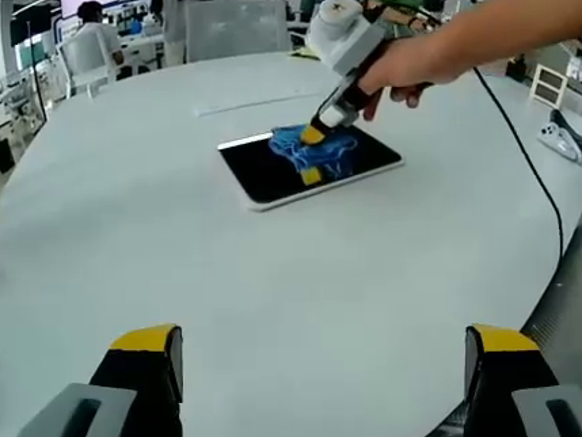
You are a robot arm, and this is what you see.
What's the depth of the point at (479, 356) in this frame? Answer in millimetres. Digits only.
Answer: 75
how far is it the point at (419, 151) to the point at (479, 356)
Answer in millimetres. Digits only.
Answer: 420
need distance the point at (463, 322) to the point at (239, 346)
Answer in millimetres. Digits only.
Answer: 188
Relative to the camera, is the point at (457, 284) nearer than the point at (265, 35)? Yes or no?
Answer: yes
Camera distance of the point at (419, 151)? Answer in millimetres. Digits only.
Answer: 433
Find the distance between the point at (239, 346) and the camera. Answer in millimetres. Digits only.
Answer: 203
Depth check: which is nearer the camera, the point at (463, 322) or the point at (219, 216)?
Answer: point at (463, 322)
